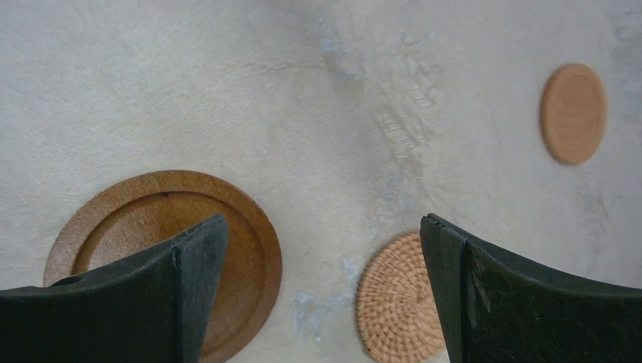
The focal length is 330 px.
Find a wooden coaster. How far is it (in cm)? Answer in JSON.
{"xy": [574, 100], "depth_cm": 29.4}
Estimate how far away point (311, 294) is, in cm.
20.9
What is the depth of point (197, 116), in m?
0.174
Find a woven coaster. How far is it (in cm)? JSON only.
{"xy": [397, 319], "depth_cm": 23.3}
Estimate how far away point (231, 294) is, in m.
0.181
